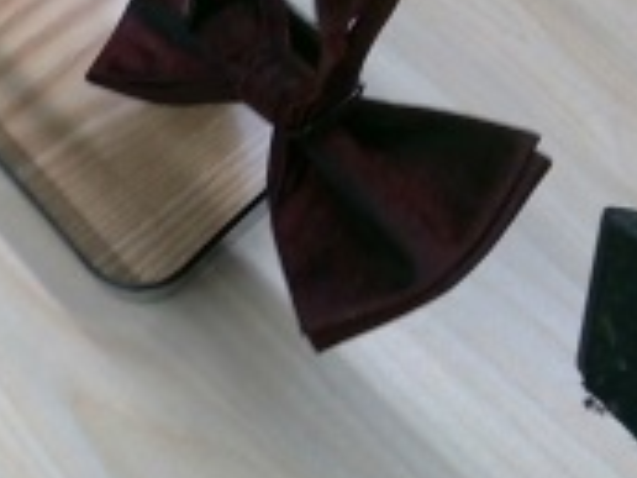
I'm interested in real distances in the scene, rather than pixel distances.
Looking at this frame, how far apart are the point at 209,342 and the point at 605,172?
14.0 centimetres

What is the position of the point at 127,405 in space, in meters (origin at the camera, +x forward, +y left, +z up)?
(0.236, 0.057, -0.050)

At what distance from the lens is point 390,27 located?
28.2 cm

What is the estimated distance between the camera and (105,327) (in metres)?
0.240

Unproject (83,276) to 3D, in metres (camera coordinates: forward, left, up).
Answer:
(0.243, 0.073, -0.012)

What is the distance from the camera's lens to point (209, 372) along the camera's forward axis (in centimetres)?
24.3

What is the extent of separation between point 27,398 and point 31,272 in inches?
1.51

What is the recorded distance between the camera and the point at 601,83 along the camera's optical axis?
28.9 centimetres

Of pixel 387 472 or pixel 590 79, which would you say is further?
pixel 590 79

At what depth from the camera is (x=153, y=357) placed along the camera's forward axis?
0.241 metres

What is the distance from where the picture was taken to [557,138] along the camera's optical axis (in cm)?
28.1

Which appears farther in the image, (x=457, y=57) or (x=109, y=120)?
(x=457, y=57)

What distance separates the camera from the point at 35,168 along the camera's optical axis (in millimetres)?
242

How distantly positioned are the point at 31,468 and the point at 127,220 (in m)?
0.078

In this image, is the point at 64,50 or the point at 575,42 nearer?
the point at 64,50

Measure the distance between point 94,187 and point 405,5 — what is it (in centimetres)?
12.5

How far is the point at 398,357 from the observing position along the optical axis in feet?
0.832

